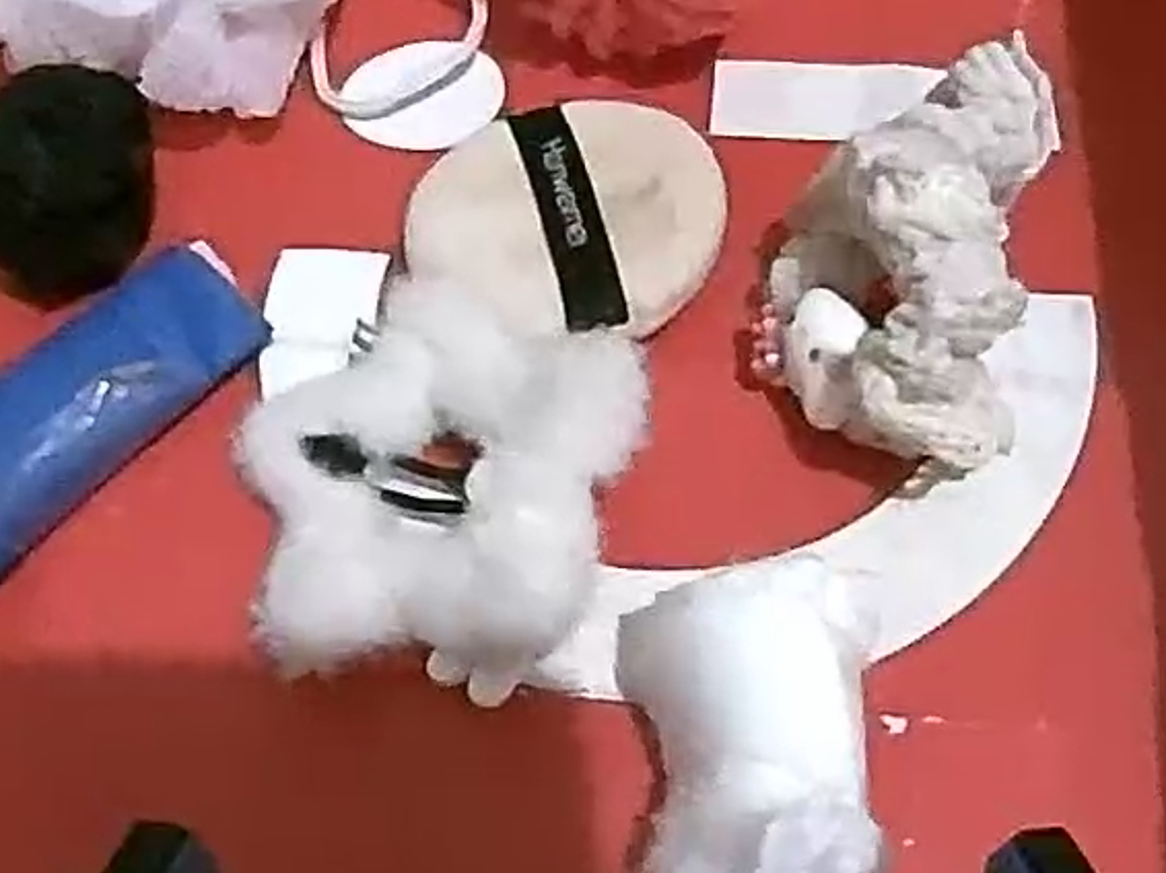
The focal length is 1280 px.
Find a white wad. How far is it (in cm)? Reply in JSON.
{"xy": [767, 789], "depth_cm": 14.5}
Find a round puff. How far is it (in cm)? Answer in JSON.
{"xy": [569, 213], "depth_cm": 20.1}
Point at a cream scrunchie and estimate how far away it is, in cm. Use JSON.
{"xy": [921, 295], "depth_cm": 16.1}
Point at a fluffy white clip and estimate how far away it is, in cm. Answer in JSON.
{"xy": [435, 480], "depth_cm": 18.1}
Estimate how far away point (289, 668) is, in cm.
17.0
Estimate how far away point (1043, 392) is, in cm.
19.1
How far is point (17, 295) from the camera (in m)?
0.221
